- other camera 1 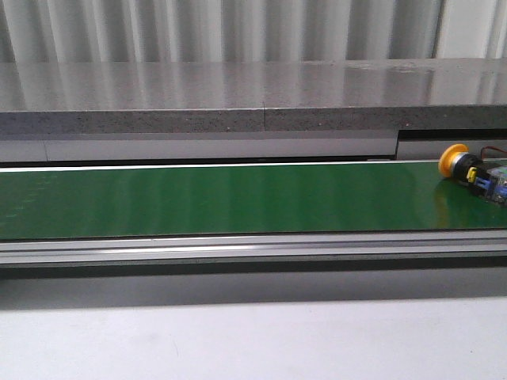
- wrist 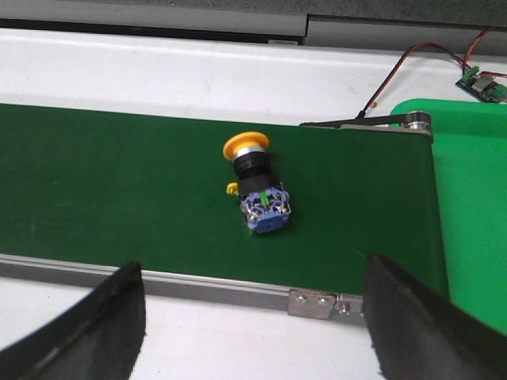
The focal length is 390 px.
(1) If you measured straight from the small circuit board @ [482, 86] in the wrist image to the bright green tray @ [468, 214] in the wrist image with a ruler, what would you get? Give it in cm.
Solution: 16.5 cm
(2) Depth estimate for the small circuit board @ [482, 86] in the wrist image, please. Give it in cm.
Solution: 44.2 cm
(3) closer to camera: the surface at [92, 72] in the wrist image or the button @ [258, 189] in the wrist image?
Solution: the button @ [258, 189] in the wrist image
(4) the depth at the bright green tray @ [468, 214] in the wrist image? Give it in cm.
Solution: 37.0 cm
